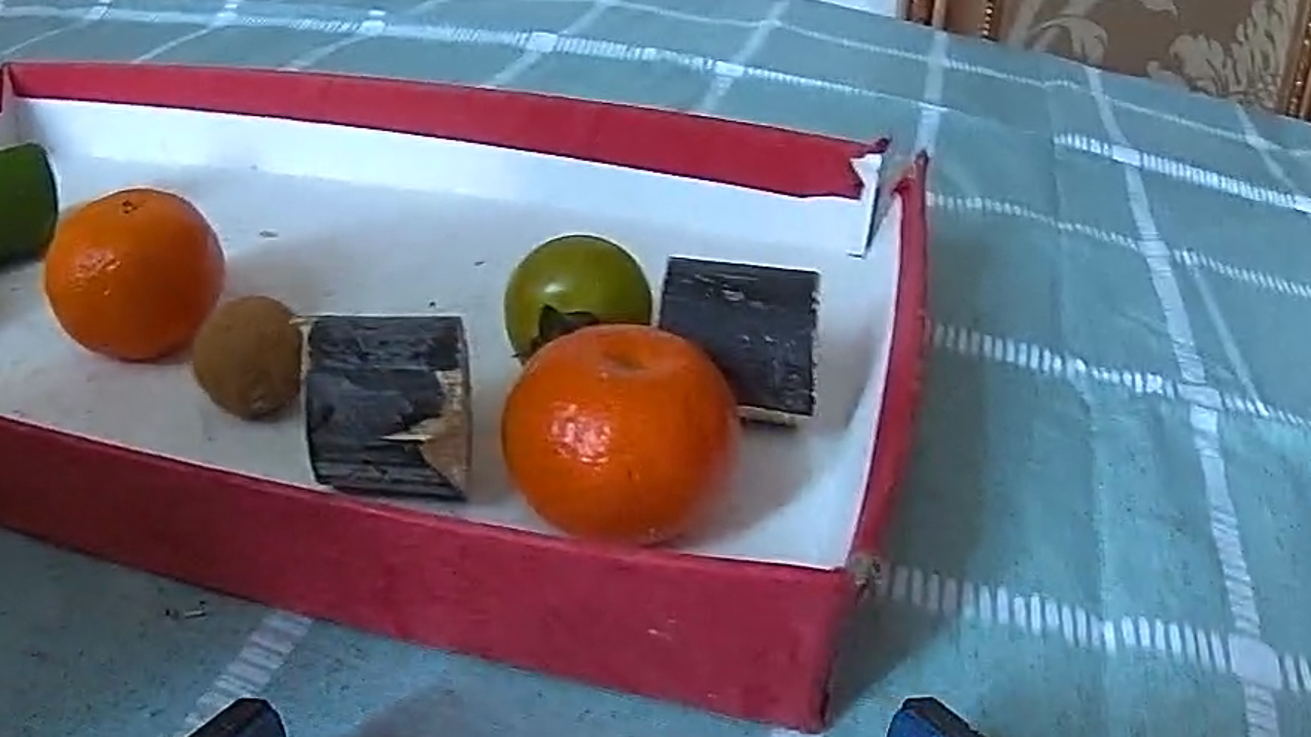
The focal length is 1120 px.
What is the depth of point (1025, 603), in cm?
20.1
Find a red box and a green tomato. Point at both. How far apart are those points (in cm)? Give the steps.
Red box: pixel (452, 576), depth ≈ 16.9 cm
Green tomato: pixel (578, 294), depth ≈ 23.3 cm
Offset across the image ≈ 5.5 cm
Depth offset = 23.3 − 16.9 = 6.4 cm
Straight-line distance = √(offset across the image² + depth offset²) = √(5.5² + 6.4²) = 8.4 cm
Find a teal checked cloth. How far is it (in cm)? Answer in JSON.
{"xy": [1271, 502], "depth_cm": 23.2}
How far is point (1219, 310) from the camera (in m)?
0.31
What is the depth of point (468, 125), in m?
0.32
